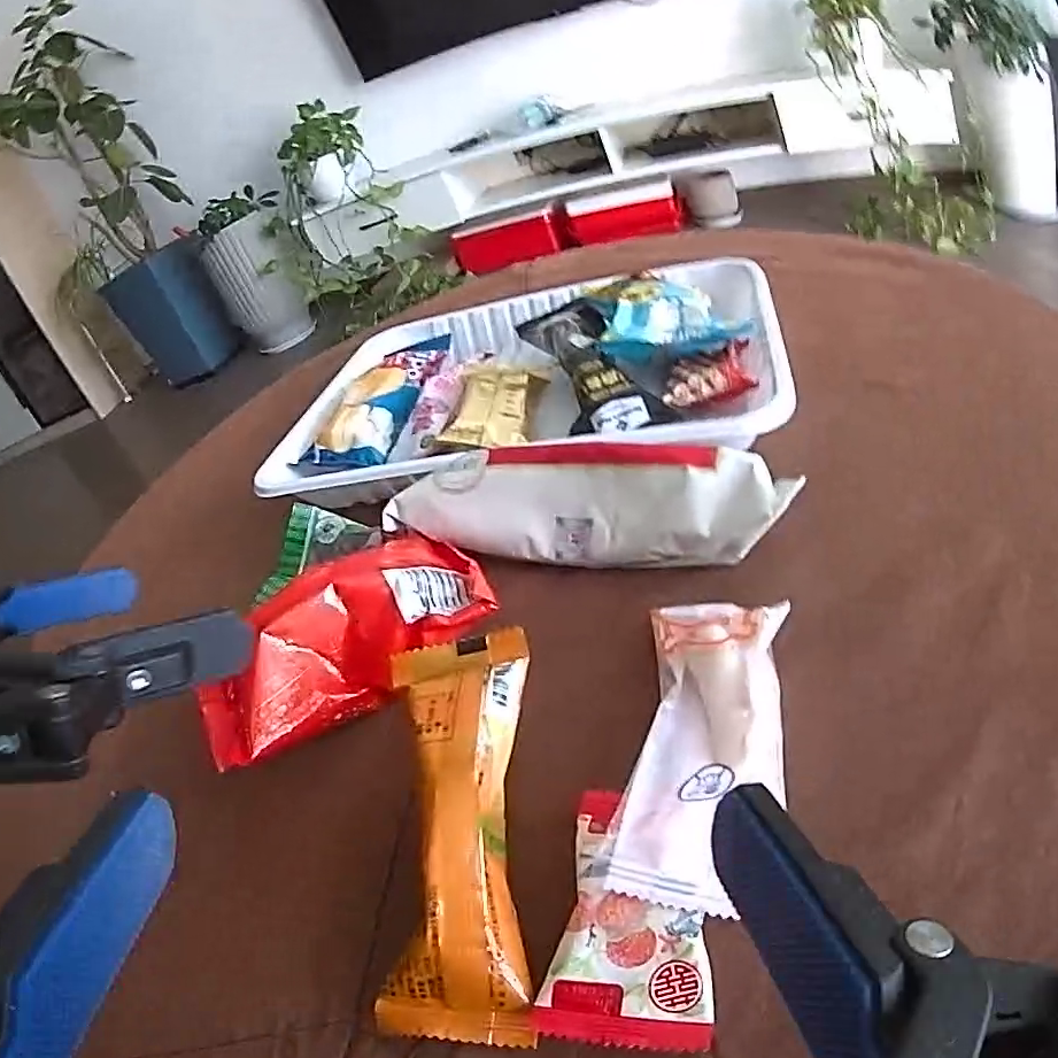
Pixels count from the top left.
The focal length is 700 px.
Input: To set a block down between the green packet @ (x=319, y=537) and the pale long packet @ (x=715, y=733) in the image, which side of the green packet @ (x=319, y=537) should it go on, left or right?
Output: right
Input: Scanning the photo from the right edge inward, does the orange snack bar show up later than the pale long packet @ (x=715, y=733)?
Output: yes
Input: In an unaltered print of this photo, which half, left or right, should you tell a friend to check for the green packet @ (x=319, y=537)?
Output: left
Input: To bring the camera into contact with one of the green packet @ (x=319, y=537) or the orange snack bar, which needs less travel?
Output: the orange snack bar
Input: If a pan meant to centre the white tray @ (x=734, y=283) went the right way but far too far, which edge of the view would the white tray @ (x=734, y=283) drift toward, left or right?
Output: left
